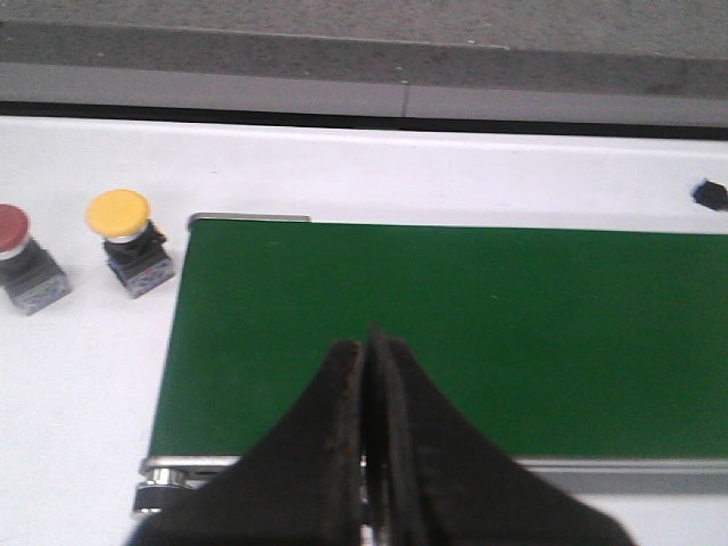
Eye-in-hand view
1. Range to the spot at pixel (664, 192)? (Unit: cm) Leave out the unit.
50
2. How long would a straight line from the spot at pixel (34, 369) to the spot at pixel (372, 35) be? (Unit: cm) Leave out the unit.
34
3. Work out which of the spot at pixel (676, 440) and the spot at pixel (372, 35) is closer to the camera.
spot at pixel (676, 440)
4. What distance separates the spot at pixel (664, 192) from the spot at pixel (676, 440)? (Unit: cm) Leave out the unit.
27
